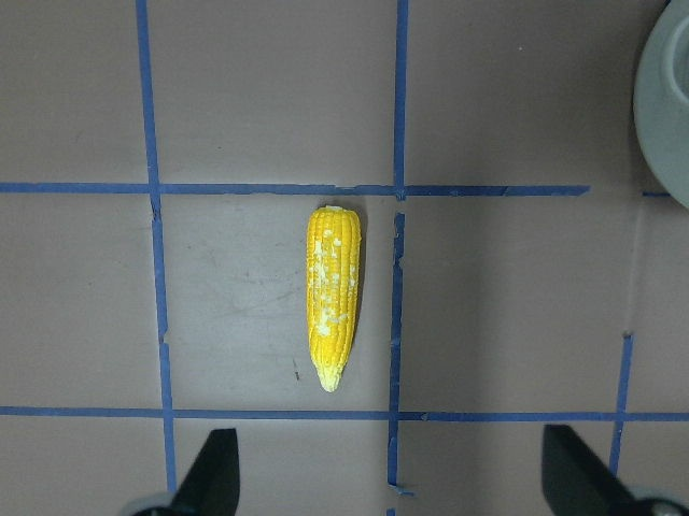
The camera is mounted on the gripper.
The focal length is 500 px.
Looking at the image, how far left or right of the fingertips is the pot at (666,108) (meters)?
Answer: right by 0.263 metres
Before grasping, in my camera's picture, do I need to go up or down to point straight at the pot at (666,108)?
Answer: up
At what distance from the camera does the pot at (666,108) appear (meters)?
Answer: 0.432 metres
